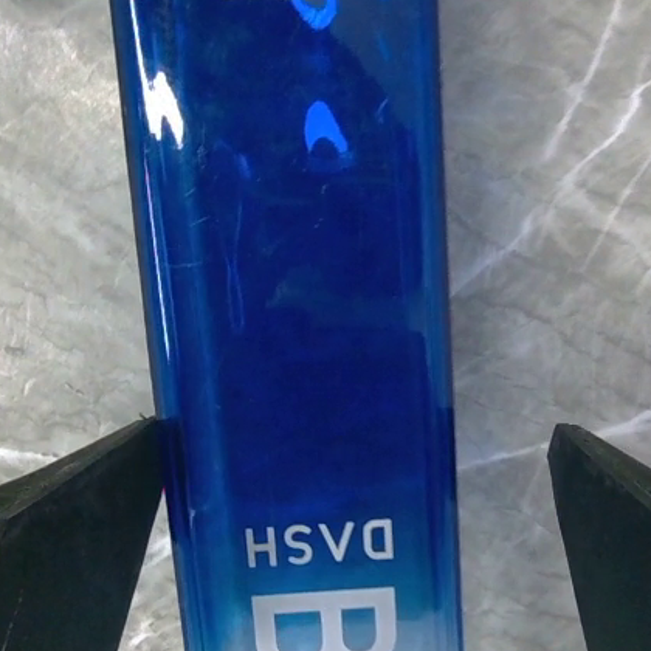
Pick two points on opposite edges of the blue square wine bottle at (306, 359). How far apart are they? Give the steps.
True span ≈ 5.7 cm
Endpoints: (153, 366), (449, 354)
Apparent span = √((449 - 153)² + (366 - 354)²) = 296 px
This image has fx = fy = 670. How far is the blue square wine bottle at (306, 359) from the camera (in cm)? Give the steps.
Depth = focal length × true span / apparent span = 670 × 5.7 / 296 = 12.9 cm
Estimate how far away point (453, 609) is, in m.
0.140
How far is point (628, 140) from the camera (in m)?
0.184
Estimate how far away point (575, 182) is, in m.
0.185
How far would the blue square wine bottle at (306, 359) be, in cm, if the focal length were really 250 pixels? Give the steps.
Depth = focal length × true span / apparent span = 250 × 5.7 / 296 = 4.8 cm
